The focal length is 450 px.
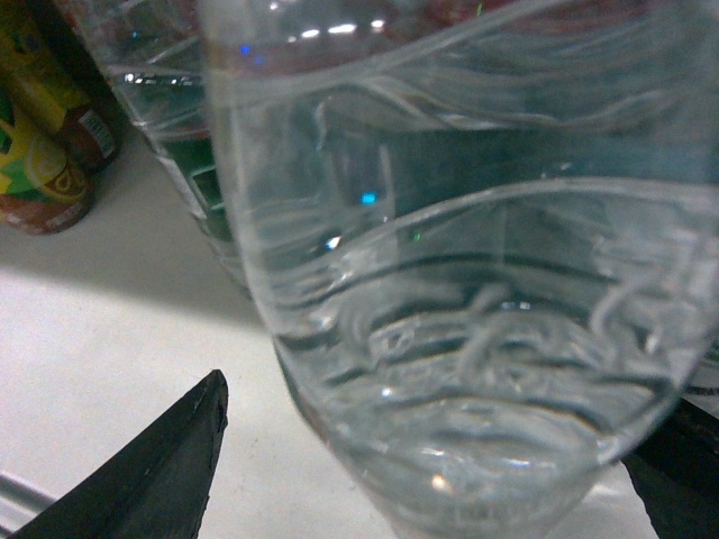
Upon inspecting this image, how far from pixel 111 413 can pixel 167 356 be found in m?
0.039

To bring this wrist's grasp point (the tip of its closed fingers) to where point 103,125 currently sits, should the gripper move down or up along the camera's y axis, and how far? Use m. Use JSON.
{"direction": "up", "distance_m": 0.152}

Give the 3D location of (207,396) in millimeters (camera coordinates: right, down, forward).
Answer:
(-32, 23, 89)

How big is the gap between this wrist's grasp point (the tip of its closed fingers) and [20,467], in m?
0.230

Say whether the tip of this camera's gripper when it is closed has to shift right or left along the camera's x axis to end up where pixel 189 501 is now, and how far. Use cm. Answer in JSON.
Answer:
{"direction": "left", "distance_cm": 4.1}

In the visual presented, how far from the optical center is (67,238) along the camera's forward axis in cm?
33.3

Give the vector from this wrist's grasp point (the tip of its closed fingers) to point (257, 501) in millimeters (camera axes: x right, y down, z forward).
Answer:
(-56, 73, 93)

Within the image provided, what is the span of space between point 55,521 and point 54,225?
33.8cm

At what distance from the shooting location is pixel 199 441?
0.085 meters

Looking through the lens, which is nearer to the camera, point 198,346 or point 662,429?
point 662,429

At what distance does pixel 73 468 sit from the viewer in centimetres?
21.9

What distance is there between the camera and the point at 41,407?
245mm

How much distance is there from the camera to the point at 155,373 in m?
0.246

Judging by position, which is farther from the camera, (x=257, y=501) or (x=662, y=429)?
(x=257, y=501)

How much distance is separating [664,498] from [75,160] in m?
0.408

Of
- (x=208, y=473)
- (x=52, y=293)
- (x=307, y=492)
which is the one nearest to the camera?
(x=208, y=473)

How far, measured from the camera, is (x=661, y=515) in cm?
8.2

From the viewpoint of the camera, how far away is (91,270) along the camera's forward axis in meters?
0.309

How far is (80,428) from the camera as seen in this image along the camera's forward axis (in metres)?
0.232

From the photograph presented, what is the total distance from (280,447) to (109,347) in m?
0.130

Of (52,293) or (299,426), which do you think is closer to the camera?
(299,426)

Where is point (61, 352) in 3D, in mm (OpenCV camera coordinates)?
(-182, 43, 267)

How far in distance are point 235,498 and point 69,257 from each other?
0.749 ft

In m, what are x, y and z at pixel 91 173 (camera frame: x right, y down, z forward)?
(-0.230, -0.089, 0.374)

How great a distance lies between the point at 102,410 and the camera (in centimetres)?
23.7

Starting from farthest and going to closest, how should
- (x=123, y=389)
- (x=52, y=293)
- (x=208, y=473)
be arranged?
(x=52, y=293) > (x=123, y=389) > (x=208, y=473)
